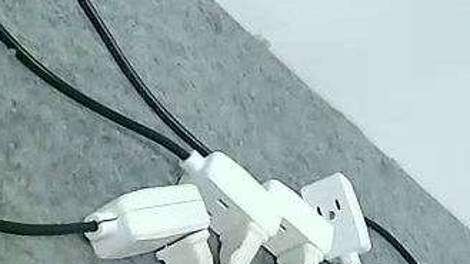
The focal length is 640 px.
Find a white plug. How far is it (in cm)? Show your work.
Location: (330, 196)
Endpoints: (322, 178), (356, 263)
Size in pixels = √((356 − 322)² + (263 − 178)²) = 92 px
Actual size ≈ 5.6 cm
Distance = focal length × actual size ÷ size in pixels = 640 × 5.6 ÷ 92 = 39.0 cm
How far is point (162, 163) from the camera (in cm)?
32.7
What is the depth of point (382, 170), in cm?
54.4
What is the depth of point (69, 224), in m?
0.242
